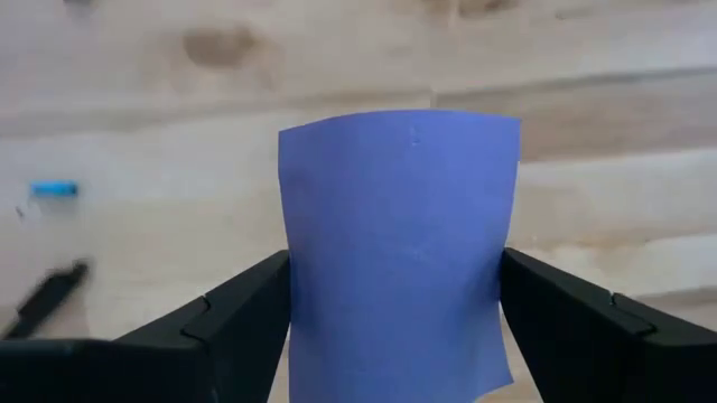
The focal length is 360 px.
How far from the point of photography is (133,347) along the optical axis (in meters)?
0.042

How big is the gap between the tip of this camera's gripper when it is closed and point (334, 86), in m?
0.106

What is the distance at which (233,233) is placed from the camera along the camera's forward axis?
0.190 m

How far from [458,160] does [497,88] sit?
111 mm

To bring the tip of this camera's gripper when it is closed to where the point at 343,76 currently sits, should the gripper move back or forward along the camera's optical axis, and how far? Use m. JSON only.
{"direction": "forward", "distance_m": 0.069}

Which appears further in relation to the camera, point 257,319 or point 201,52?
point 201,52

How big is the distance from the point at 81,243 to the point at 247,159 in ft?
0.312

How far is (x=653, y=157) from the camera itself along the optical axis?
203 mm

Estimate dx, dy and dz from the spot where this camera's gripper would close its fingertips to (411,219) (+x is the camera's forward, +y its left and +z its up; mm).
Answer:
(-17, -1, 14)

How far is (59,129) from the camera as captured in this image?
0.561ft

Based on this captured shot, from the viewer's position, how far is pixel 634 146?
0.659 ft

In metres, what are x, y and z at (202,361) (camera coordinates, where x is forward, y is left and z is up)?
(0.056, 0.025, -0.024)

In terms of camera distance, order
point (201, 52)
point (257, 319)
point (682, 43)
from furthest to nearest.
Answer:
point (682, 43), point (201, 52), point (257, 319)

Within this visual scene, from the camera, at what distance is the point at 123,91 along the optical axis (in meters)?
0.170

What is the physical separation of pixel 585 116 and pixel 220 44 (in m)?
0.190

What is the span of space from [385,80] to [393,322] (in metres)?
0.126

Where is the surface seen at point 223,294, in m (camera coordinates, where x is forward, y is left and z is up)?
(0.074, 0.029, -0.019)

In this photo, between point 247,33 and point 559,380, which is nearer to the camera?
point 559,380

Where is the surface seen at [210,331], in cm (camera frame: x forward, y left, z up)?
(6.0, 2.6, -2.1)

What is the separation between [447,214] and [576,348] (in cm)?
4.0

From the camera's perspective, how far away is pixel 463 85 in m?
0.185

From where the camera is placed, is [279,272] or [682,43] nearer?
[279,272]

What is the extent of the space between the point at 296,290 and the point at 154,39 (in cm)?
14.3

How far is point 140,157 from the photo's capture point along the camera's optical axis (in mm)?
177

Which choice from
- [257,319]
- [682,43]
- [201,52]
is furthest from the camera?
[682,43]

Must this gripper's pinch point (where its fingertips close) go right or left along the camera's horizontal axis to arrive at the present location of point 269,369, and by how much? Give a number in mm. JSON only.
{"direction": "left", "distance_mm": 33}

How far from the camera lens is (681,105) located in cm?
19.8
